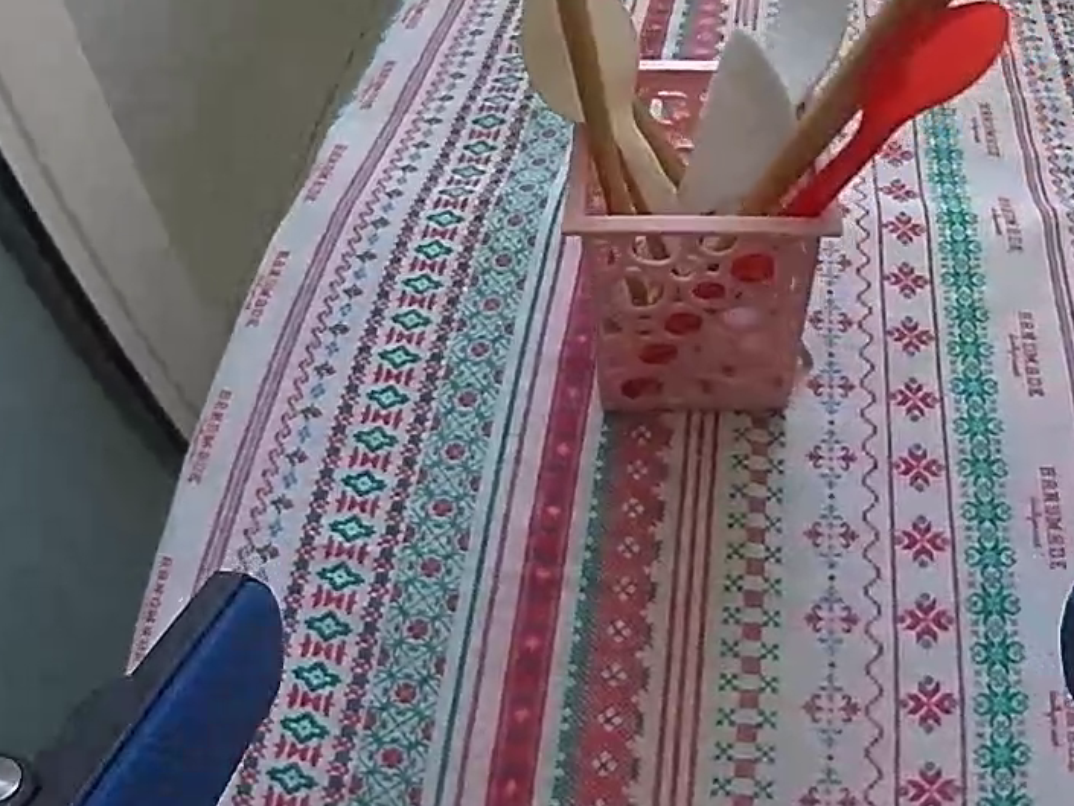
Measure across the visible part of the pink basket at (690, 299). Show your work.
Real size: about 7.3 cm
Opposite edges: (582, 267), (802, 328)
Apparent size = sqrt((802 - 582)^2 + (328 - 267)^2) = 228 px
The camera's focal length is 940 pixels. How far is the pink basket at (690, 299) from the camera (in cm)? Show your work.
Depth = focal length * real size / apparent size = 940 * 7.3 / 228 = 30.1 cm
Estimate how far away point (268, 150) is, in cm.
82.2
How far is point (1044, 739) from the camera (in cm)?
26.1
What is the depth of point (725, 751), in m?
0.262
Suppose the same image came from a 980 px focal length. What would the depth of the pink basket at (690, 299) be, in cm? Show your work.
Depth = focal length * real size / apparent size = 980 * 7.3 / 228 = 31.4 cm
